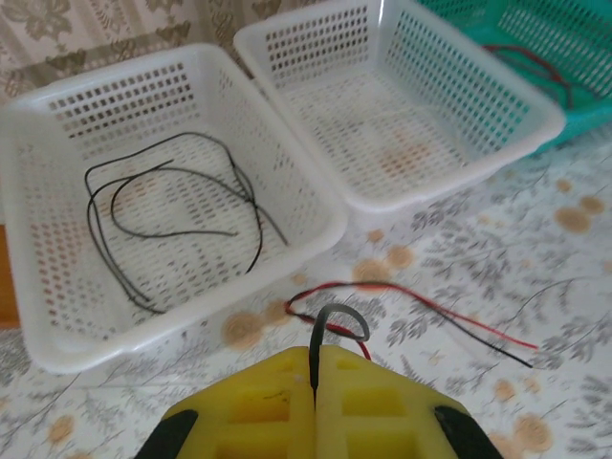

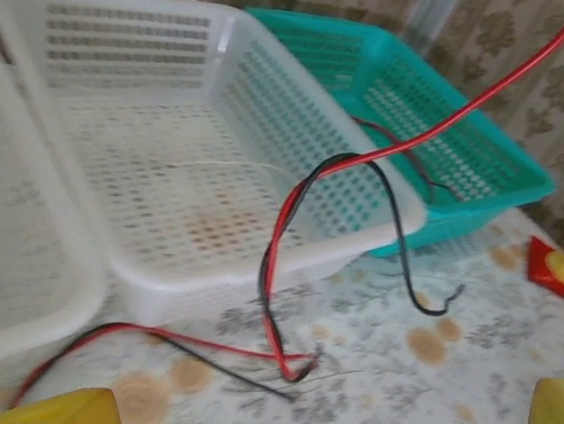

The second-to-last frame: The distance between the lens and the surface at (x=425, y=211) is forty-five centimetres.
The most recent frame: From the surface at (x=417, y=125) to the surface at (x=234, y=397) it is forty-eight centimetres.
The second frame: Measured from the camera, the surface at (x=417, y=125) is seventy-one centimetres away.
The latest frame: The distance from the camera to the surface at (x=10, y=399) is thirty-two centimetres.
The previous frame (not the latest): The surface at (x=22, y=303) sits twenty-eight centimetres from the camera.
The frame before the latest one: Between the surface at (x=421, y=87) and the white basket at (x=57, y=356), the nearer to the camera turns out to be the white basket at (x=57, y=356).
